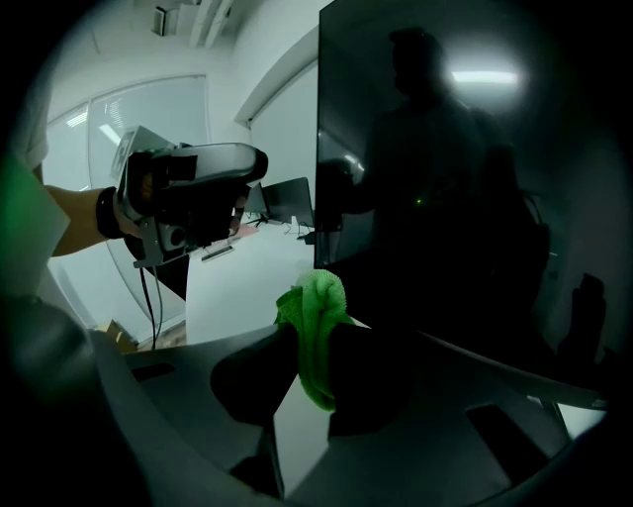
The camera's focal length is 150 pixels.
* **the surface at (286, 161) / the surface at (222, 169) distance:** 1093 mm
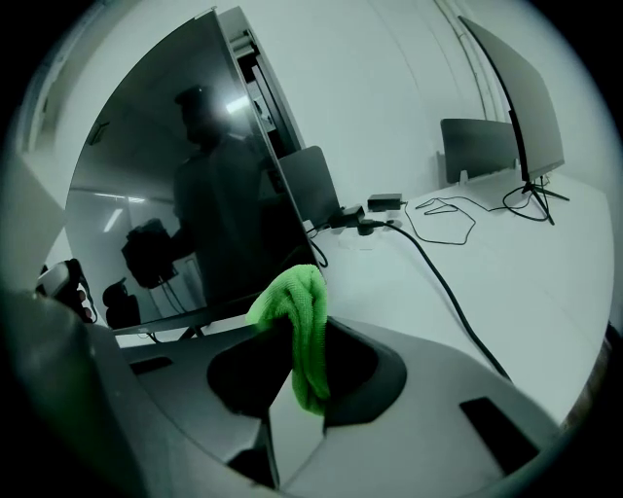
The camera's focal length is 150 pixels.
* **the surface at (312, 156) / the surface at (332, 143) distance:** 111 mm
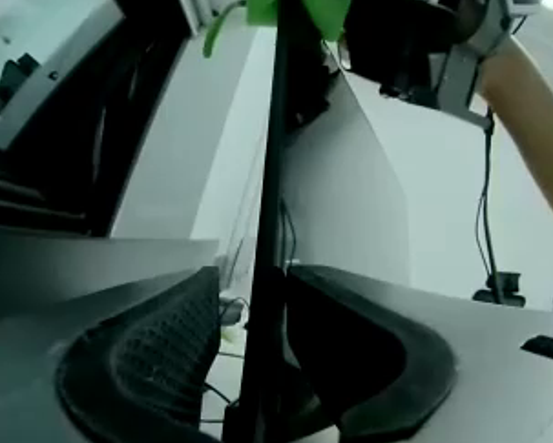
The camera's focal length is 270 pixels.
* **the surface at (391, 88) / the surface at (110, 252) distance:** 329 mm
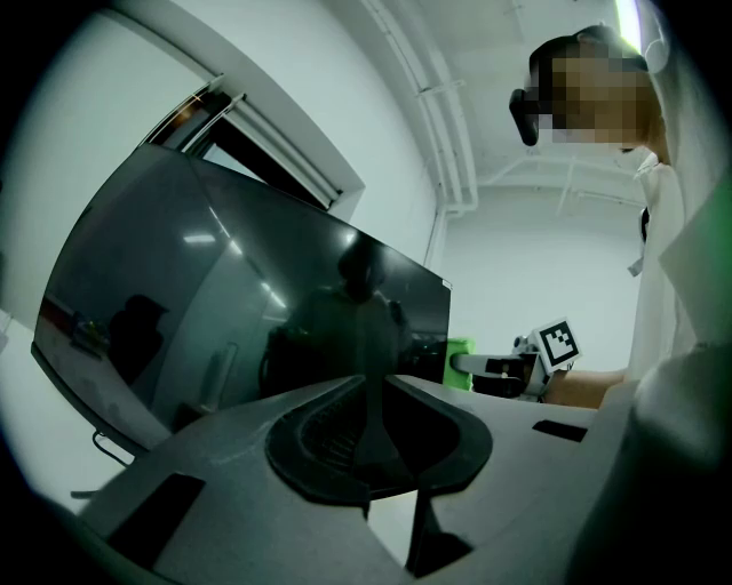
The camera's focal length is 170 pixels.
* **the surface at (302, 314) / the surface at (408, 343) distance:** 150 mm
